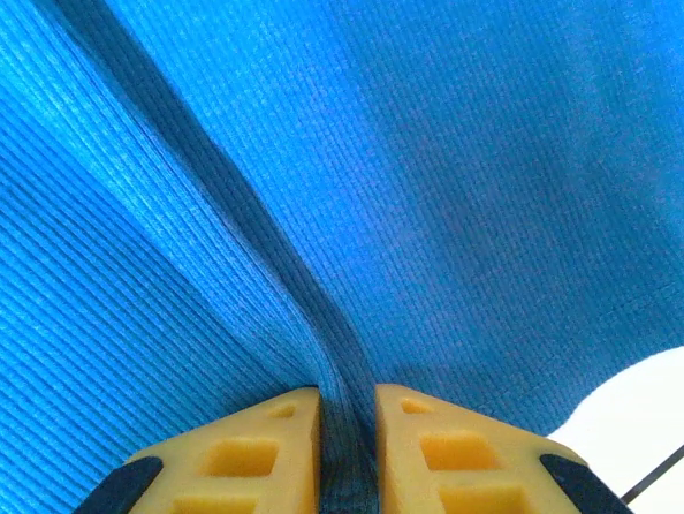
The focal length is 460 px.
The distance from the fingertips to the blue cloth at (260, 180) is 49 mm.
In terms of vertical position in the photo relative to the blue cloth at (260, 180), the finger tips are further down.
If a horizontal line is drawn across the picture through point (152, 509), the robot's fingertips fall above it.
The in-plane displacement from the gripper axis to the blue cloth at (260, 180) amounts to 16 mm left and 45 mm up.
